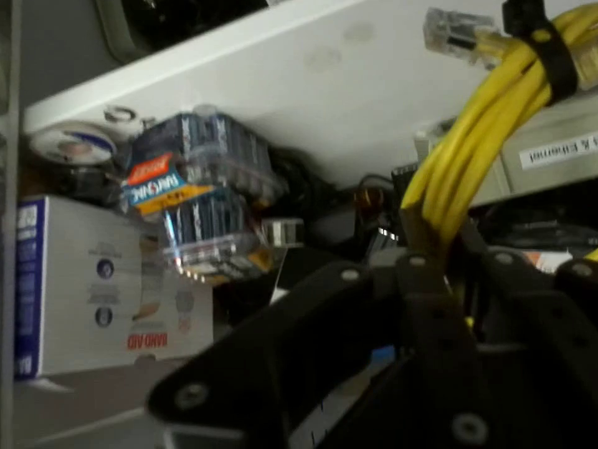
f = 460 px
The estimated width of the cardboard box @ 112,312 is 99 millimeters.
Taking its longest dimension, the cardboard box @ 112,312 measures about 139 millimeters.
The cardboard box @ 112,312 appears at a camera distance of 289 millimeters.
